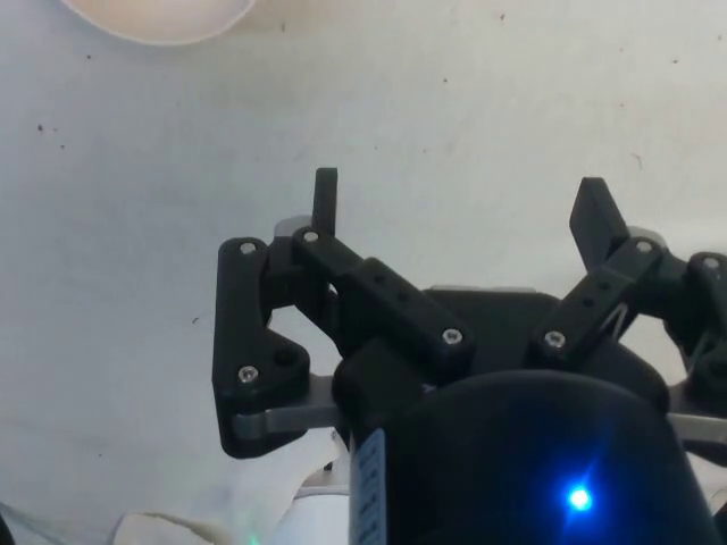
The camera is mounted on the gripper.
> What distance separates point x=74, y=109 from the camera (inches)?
16.9 inches
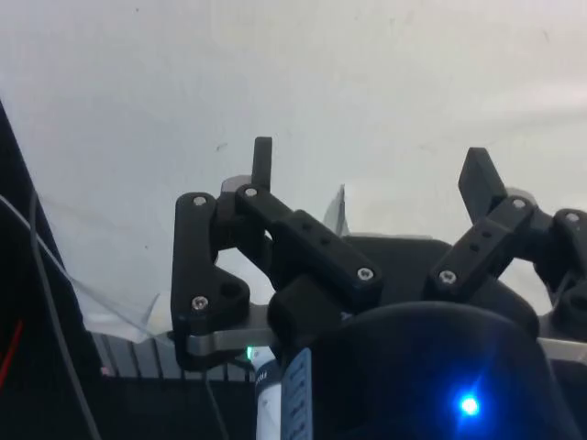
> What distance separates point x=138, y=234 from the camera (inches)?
29.7 inches
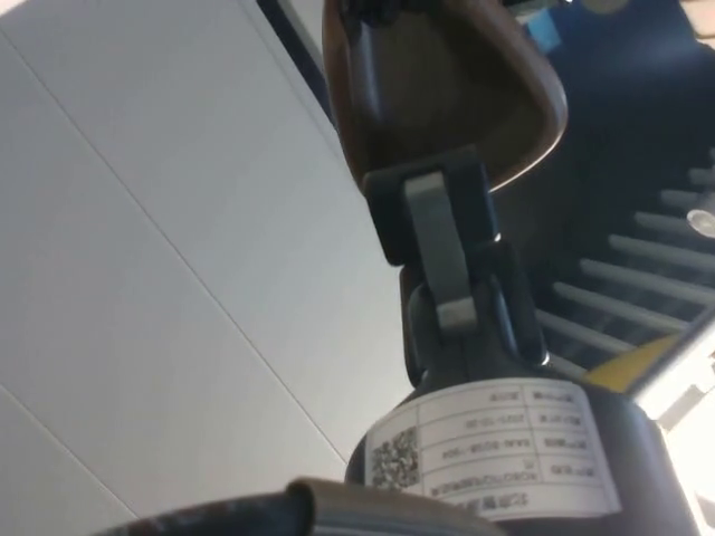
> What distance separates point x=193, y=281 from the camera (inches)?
56.9 inches
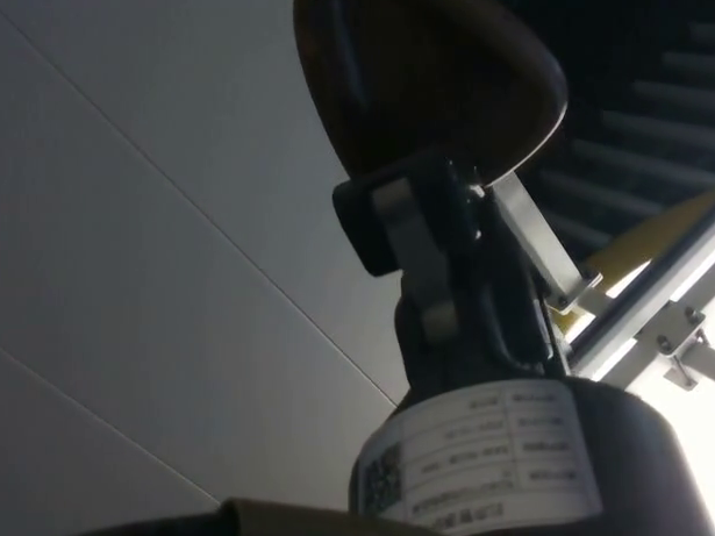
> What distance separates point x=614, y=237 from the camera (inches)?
95.4 inches
